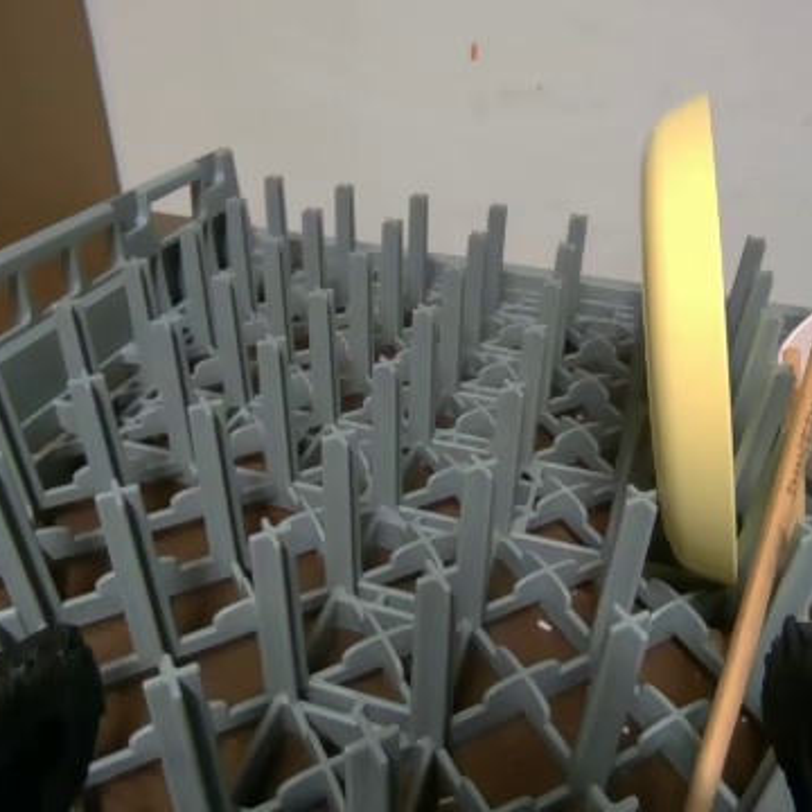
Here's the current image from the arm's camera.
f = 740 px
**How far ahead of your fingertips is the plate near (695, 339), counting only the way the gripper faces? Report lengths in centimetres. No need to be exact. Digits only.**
12

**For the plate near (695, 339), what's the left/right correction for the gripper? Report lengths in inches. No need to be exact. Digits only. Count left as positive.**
-3

